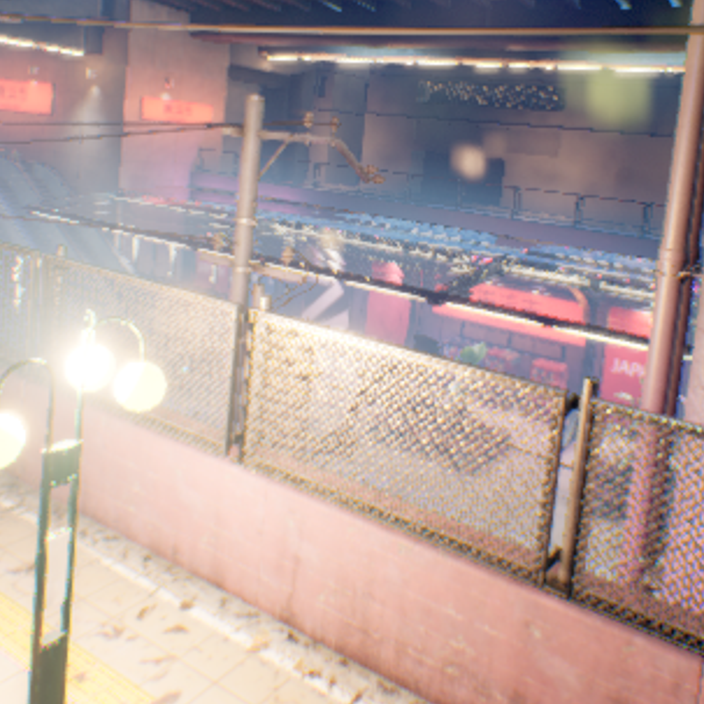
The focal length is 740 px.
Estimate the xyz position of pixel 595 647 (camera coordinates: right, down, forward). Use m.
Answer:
(1.40, 1.61, 4.54)

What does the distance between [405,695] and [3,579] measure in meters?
3.15

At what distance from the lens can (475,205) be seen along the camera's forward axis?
4925 centimetres

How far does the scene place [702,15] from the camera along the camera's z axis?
5.19 metres

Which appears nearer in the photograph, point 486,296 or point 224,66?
point 486,296

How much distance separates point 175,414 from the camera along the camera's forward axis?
686 cm

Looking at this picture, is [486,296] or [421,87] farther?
[421,87]

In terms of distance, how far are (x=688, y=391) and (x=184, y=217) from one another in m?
35.2

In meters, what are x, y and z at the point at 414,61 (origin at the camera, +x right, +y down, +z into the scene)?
(3.21, -14.76, 35.46)

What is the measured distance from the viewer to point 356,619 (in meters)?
5.53

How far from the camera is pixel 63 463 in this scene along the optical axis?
449cm

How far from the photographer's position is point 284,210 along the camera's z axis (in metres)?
25.6

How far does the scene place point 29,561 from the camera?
6.48 m

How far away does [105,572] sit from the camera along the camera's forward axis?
6.41m

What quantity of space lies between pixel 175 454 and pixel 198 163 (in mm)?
34042

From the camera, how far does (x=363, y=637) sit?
18.1 ft

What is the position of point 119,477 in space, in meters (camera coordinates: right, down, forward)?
(-1.95, 0.99, 6.77)

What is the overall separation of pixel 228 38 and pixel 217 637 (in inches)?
1307

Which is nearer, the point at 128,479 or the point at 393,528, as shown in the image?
the point at 393,528

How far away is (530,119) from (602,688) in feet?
156

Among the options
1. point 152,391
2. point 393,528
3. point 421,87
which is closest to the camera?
point 152,391

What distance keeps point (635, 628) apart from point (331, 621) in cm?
212

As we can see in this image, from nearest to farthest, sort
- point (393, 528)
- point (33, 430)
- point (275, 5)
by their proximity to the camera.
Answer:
point (393, 528) < point (33, 430) < point (275, 5)
